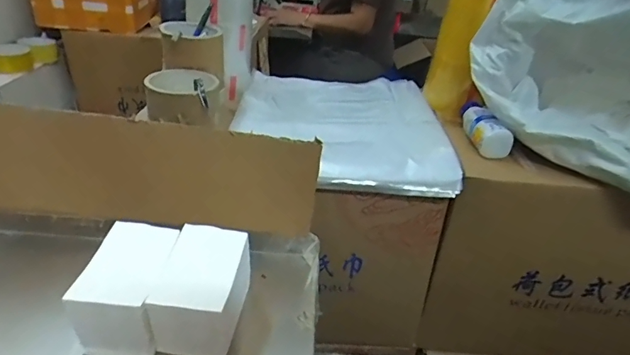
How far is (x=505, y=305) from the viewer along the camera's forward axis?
28.26 inches

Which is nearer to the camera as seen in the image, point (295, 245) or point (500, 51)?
point (295, 245)

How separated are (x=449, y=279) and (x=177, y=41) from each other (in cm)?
56.2

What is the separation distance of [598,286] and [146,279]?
0.671 meters

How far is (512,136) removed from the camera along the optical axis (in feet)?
2.039

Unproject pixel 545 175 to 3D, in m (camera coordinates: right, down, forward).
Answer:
(0.322, -0.002, 0.609)

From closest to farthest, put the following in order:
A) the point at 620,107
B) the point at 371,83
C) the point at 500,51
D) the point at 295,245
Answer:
the point at 295,245, the point at 500,51, the point at 620,107, the point at 371,83

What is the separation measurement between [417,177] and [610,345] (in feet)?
1.643

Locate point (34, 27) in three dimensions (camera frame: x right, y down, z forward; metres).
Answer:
(-0.723, -0.386, 1.121)

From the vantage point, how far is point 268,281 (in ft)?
1.676

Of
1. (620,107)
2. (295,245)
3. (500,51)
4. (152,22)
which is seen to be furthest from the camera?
(152,22)

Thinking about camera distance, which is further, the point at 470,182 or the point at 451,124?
the point at 451,124

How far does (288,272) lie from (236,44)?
0.421 meters

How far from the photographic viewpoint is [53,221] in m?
0.528

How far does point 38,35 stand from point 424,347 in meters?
1.195

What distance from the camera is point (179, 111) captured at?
583mm

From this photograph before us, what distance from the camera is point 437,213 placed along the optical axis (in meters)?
0.636

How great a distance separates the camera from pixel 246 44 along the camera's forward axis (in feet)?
2.534

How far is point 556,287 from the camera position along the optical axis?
0.696 meters

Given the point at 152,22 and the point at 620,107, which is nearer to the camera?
the point at 620,107

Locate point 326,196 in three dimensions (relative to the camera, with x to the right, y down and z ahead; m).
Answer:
(0.016, 0.028, 0.635)

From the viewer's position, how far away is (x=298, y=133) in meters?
0.706

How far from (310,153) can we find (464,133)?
0.345 m
